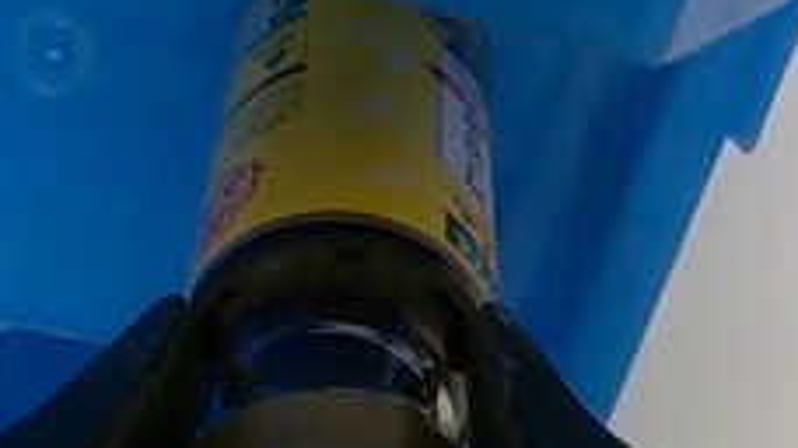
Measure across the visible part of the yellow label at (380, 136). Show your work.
Real size ≈ 3.4 cm
Opposite edges: (226, 123), (488, 146)
Size in the image = √((488 - 226)² + (146 - 123)²) = 263 px
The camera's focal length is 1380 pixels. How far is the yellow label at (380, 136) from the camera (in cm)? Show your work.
Depth = focal length · real size / size in the image = 1380 · 3.4 / 263 = 17.8 cm
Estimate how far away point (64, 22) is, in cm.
25.3
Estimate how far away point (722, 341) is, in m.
0.288
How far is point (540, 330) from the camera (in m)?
0.242
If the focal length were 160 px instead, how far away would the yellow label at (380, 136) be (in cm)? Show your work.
Depth = focal length · real size / size in the image = 160 · 3.4 / 263 = 2.1 cm
